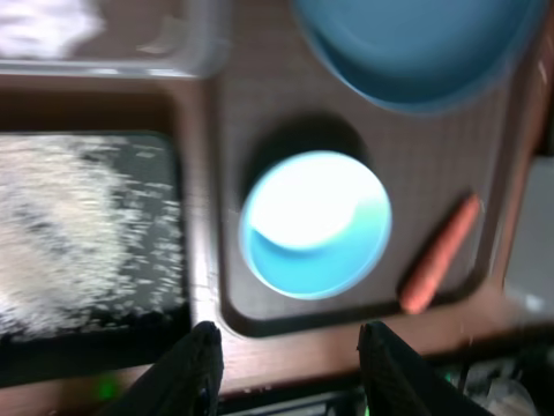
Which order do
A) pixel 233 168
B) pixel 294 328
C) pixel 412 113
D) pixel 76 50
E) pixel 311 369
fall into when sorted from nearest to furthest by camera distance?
pixel 76 50
pixel 233 168
pixel 412 113
pixel 294 328
pixel 311 369

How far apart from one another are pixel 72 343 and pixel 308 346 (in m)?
0.22

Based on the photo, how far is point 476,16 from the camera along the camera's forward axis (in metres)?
0.30

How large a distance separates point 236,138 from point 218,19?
8.6cm

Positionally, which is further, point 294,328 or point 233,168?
point 294,328

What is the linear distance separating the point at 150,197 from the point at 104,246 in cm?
5.4

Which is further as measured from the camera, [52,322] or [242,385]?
[242,385]

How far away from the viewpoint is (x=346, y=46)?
29.6cm

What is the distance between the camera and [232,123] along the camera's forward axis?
0.29 m

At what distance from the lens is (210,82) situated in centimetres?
28.1

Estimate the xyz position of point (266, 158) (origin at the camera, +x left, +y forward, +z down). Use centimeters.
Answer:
(0.9, 31.1, -4.1)

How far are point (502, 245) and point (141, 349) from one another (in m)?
0.39

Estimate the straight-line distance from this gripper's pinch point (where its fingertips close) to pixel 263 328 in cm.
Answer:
28.2

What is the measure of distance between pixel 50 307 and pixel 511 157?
0.45m

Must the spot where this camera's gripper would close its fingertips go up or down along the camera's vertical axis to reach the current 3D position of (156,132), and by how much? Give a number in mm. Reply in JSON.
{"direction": "up", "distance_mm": 90}

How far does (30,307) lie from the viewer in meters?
0.30

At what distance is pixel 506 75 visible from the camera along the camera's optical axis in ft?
1.13

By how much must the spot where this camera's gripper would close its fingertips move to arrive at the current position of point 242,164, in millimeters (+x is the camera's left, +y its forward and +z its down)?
(29, 212, -69)

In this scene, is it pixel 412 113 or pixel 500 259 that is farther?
pixel 500 259

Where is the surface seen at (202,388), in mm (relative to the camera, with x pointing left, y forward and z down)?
(16, 82, 40)

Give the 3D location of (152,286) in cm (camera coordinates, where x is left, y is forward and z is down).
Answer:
(10.6, 32.2, 6.7)

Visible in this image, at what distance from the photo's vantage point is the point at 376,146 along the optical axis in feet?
1.09

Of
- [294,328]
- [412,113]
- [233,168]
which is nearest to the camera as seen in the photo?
[233,168]

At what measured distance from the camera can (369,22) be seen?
29.5 cm

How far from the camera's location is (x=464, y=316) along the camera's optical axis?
17.19 inches

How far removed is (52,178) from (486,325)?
1.594 ft

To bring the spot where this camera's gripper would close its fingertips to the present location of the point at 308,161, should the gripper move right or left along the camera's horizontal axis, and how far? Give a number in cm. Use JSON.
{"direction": "right", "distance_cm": 2.2}
